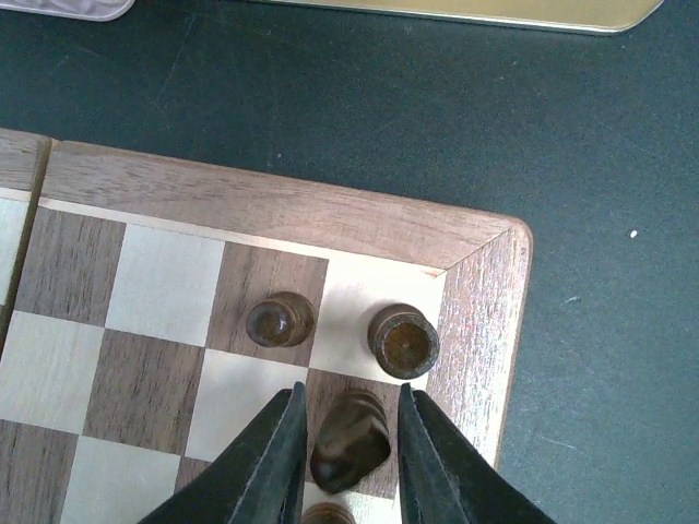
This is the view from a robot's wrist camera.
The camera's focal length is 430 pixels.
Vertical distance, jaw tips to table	47 millimeters
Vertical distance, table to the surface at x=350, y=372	24 millimeters
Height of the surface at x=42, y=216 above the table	25 millimeters
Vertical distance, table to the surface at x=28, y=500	25 millimeters
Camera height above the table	144 millimeters
